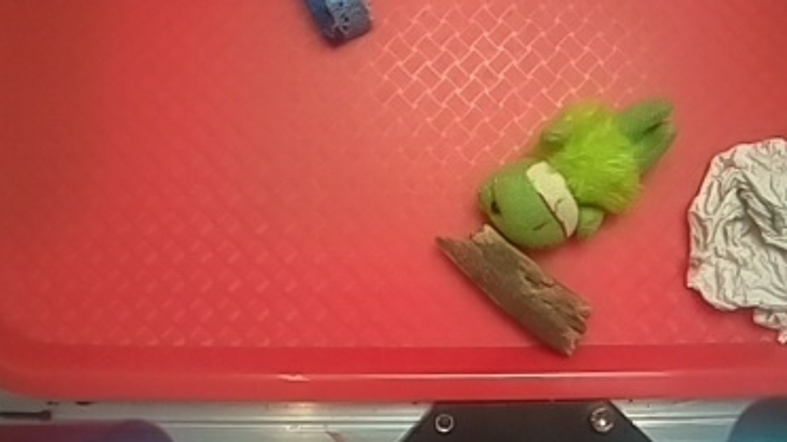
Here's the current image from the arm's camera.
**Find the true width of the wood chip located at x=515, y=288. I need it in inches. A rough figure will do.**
Roughly 1 inch

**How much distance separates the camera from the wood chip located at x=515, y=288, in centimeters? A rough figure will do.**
Roughly 27 centimeters

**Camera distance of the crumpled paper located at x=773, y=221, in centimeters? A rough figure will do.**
Roughly 27 centimeters

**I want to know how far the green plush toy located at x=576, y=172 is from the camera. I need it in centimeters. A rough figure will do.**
Roughly 25 centimeters

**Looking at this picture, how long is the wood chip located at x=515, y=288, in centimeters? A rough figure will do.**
Roughly 6 centimeters

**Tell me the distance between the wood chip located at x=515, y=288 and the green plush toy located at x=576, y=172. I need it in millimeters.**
Roughly 51 millimeters

